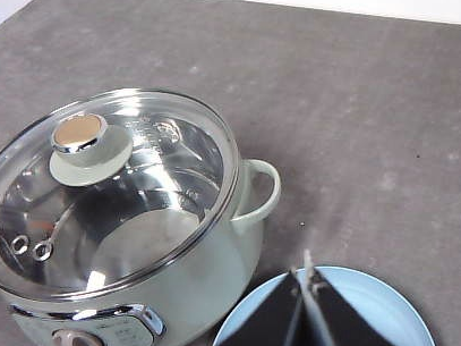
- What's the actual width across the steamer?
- about 0.229 meters
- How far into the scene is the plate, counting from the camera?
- about 0.474 meters
